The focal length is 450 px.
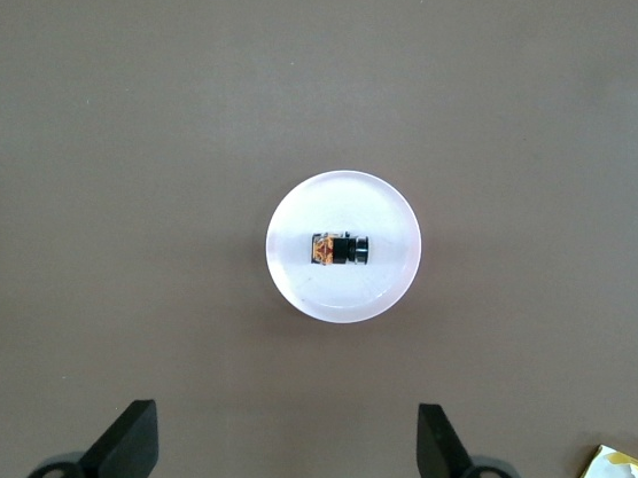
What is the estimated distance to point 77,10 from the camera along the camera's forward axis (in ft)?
1.650

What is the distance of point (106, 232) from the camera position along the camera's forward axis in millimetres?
540

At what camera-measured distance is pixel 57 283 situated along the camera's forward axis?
1.802ft

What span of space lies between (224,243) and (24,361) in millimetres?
306

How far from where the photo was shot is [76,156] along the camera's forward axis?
1.727 ft

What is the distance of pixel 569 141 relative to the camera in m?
0.525

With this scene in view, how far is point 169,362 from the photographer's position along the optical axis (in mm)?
566

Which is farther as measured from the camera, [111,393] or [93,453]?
[111,393]

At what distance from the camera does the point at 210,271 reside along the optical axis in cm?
54.8

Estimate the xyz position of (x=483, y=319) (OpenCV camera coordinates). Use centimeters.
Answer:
(20.9, 10.2, 55.7)

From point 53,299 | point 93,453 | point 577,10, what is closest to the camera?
point 93,453

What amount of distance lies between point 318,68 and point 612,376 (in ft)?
1.773

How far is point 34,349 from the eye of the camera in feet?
1.843

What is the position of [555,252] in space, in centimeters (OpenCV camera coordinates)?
(29.3, 1.7, 54.5)

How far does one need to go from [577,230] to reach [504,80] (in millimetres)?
203

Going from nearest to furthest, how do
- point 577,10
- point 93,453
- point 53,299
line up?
point 93,453 < point 577,10 < point 53,299

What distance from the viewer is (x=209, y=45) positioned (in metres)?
0.509

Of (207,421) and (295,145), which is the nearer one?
(295,145)

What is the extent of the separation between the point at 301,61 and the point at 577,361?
0.511 metres

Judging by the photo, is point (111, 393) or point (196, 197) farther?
point (111, 393)

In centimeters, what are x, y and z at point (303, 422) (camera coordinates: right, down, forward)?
(-2.0, 24.3, 57.9)

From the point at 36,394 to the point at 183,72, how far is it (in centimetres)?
45.3

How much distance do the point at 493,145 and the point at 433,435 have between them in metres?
0.467
